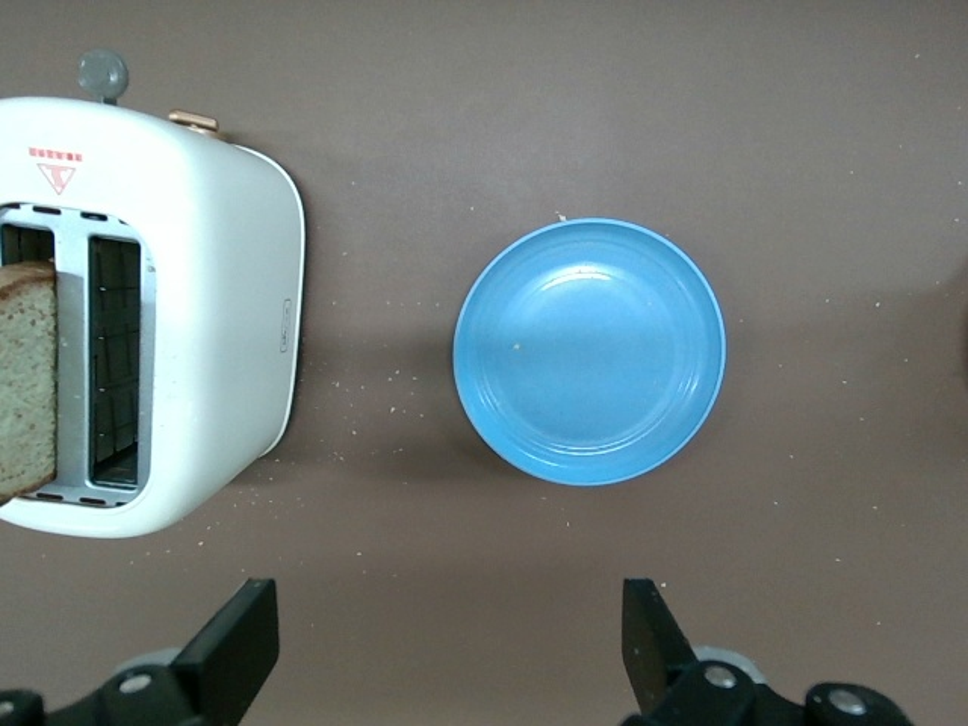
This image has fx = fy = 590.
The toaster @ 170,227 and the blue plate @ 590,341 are 28.7 cm apart.
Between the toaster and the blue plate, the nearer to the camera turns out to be the toaster.
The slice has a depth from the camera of 26.9 cm.
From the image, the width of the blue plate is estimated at 19.7 cm.
